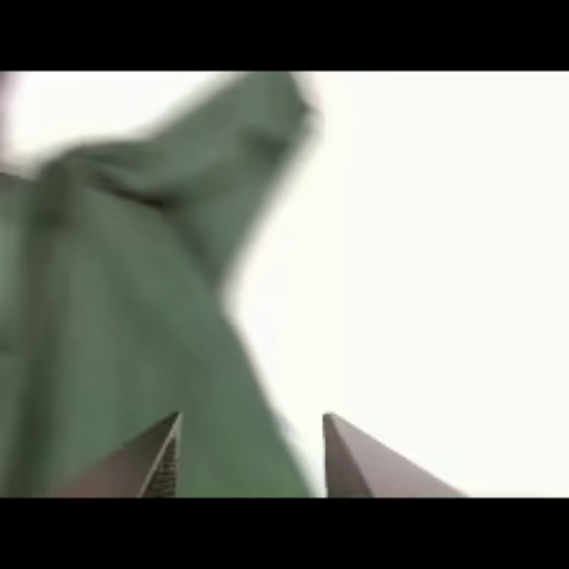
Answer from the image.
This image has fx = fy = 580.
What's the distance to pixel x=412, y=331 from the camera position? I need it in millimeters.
about 312 mm
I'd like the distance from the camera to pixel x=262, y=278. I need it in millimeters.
about 347 mm
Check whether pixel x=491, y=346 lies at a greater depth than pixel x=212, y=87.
no
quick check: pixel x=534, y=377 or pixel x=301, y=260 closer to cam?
pixel x=534, y=377
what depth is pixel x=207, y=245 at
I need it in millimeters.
about 361 mm
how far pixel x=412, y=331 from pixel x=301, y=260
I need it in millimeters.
about 74 mm
